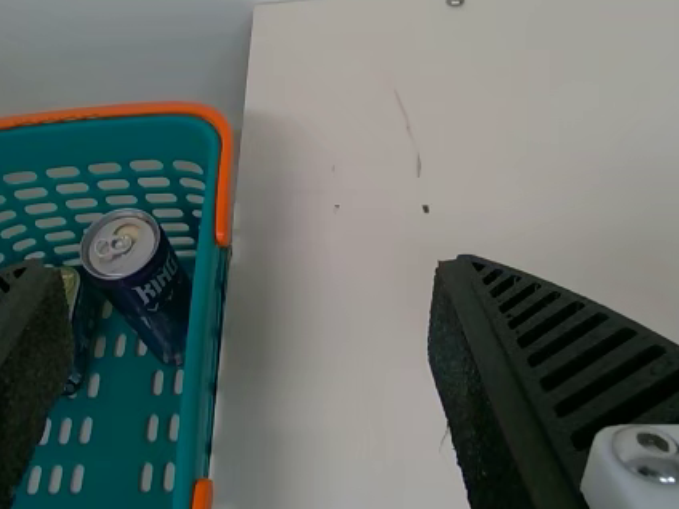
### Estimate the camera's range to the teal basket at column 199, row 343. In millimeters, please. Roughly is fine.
About 307 millimetres from the camera.

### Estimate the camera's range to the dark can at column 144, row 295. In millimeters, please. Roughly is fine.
About 406 millimetres from the camera.

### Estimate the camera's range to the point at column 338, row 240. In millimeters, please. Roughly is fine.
About 406 millimetres from the camera.

